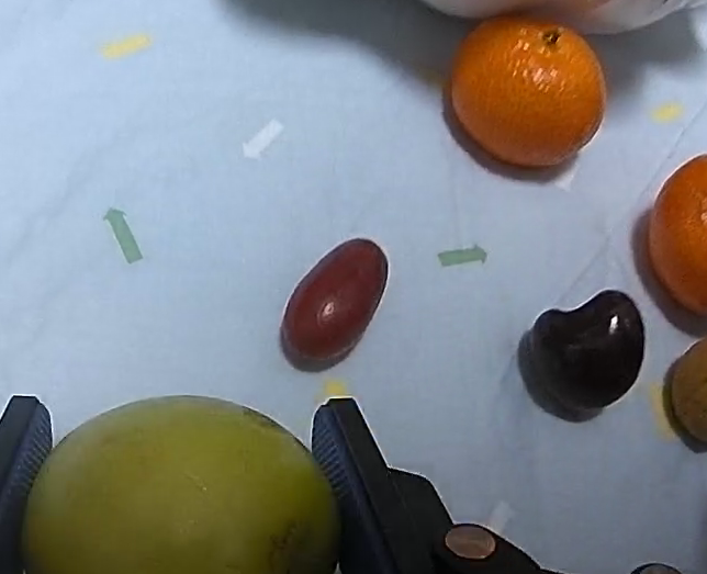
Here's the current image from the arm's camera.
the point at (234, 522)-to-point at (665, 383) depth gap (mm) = 102
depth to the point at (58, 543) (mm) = 75
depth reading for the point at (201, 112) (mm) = 186
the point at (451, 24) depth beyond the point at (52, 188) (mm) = 61
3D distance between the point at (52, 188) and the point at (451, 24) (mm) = 147
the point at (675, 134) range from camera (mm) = 225
